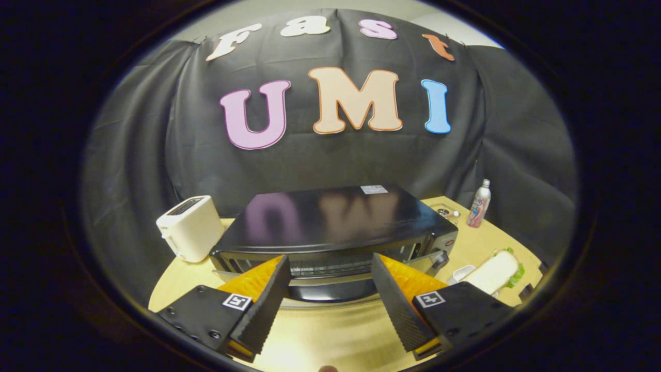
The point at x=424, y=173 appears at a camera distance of 0.701 meters.
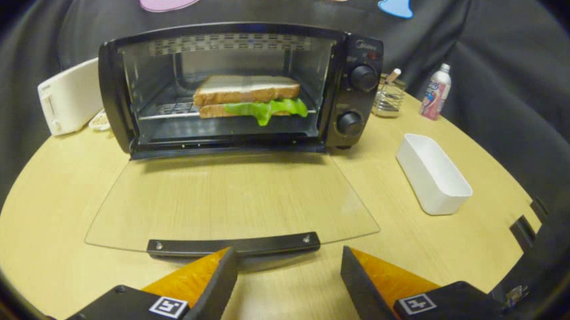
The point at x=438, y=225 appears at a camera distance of 0.220 meters.
